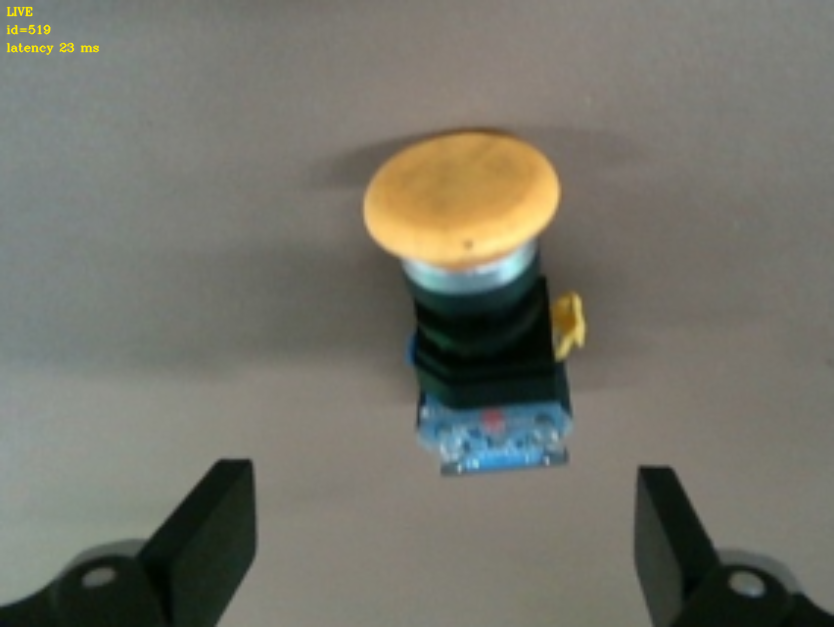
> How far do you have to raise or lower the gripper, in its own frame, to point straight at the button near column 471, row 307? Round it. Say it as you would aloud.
five centimetres up
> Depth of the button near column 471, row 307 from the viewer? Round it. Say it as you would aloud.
fifteen centimetres
